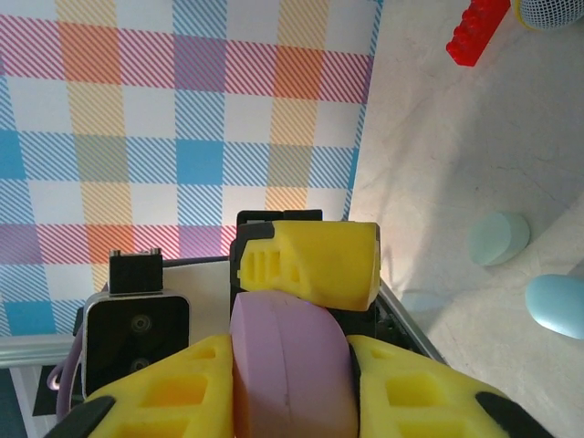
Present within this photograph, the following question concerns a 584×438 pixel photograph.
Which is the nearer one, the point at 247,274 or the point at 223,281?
the point at 247,274

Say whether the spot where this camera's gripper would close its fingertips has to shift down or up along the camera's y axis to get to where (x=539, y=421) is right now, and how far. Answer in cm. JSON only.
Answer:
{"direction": "down", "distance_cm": 13.2}

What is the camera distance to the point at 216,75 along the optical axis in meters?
0.630

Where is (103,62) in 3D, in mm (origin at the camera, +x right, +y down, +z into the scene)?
(-306, -262, 591)

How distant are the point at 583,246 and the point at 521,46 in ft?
0.601

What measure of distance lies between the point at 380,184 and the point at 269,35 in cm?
32.3

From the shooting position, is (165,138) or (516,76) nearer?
(516,76)

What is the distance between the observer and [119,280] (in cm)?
15.7

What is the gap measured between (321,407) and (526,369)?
326 millimetres

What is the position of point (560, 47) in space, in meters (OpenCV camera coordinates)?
(0.216, -0.136, 0.282)

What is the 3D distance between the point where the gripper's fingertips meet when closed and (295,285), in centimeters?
1.9

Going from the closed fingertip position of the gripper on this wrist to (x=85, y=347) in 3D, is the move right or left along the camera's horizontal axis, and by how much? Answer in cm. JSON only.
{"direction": "left", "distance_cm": 8.1}

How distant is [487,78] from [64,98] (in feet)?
2.071

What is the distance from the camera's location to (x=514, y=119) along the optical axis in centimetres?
32.4

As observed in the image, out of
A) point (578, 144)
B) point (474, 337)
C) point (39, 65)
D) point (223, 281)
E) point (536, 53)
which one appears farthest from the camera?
point (39, 65)

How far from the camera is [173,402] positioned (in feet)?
0.237

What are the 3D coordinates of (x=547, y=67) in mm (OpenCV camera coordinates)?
(213, -125, 292)

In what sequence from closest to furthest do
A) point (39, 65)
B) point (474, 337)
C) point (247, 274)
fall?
point (247, 274)
point (474, 337)
point (39, 65)

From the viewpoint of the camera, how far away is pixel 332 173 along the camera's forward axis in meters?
0.743

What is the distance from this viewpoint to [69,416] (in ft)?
0.190

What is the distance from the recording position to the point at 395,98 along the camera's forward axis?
21.17 inches

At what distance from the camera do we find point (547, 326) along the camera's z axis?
265 mm

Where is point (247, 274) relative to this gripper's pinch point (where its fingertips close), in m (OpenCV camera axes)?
(-0.016, -0.015, 0.042)

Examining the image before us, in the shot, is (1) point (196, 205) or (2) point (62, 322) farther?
(2) point (62, 322)

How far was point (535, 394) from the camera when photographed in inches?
11.81

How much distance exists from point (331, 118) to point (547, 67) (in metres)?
0.432

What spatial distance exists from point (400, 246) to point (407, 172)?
10.8cm
